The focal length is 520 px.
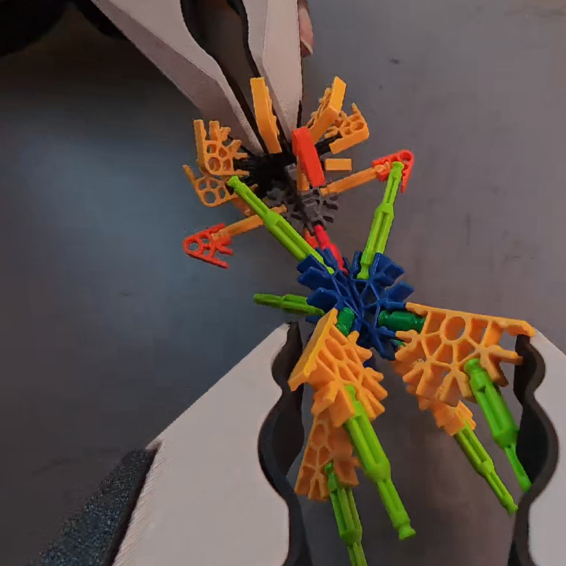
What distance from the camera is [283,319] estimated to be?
0.21m

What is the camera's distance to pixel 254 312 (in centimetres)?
21.4

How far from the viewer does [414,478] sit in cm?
16.2

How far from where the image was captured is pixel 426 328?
133 millimetres

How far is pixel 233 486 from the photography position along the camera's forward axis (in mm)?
84

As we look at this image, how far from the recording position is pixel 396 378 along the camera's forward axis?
0.594ft

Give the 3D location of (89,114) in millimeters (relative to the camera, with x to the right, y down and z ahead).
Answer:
(-85, -72, 295)

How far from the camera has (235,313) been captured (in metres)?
0.22

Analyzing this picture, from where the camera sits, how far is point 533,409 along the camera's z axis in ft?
0.30

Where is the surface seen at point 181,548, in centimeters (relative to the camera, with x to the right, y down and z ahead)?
(-1.5, 3.8, 7.4)

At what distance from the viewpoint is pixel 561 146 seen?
0.21 m
